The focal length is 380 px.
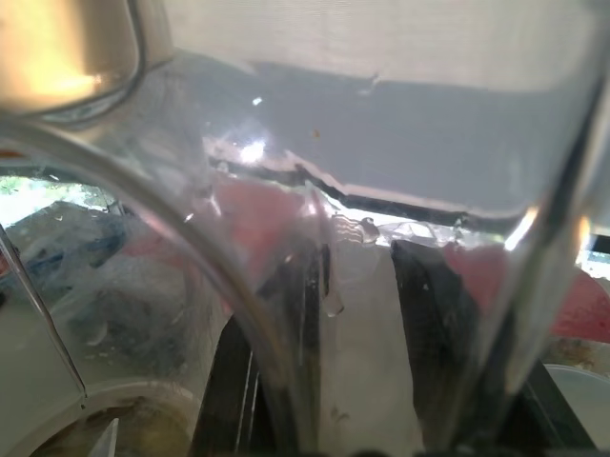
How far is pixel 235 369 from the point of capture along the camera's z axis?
6.4cm

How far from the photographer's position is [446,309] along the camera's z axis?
7.1 cm

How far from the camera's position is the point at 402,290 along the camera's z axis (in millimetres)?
80

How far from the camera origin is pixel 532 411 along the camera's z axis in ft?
0.194

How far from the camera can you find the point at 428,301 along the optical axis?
0.074m
